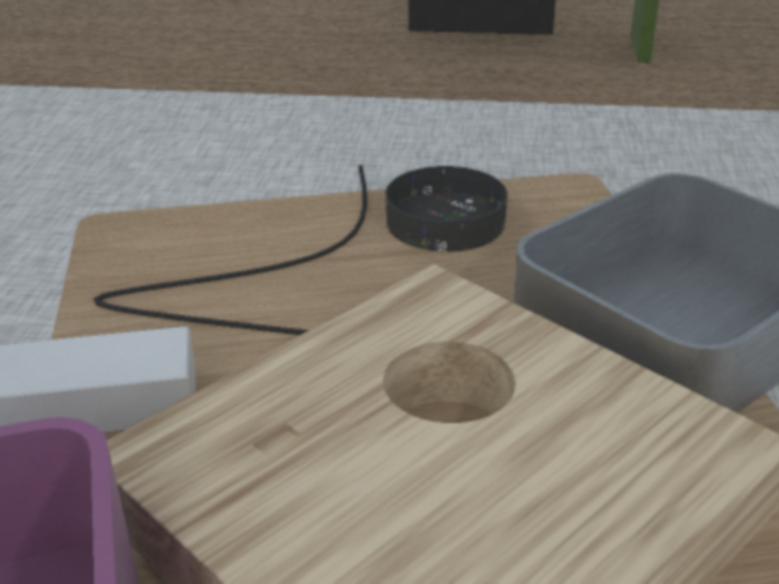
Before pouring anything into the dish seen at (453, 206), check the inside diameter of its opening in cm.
About 7cm

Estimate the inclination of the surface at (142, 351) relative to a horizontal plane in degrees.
About 0 deg

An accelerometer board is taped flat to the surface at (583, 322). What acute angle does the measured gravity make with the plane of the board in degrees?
About 0 deg

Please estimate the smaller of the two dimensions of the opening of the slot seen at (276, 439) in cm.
About 1cm

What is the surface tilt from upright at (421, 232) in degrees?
About 2 deg

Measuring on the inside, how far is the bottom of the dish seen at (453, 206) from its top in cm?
About 2cm

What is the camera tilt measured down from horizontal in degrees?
About 33 deg

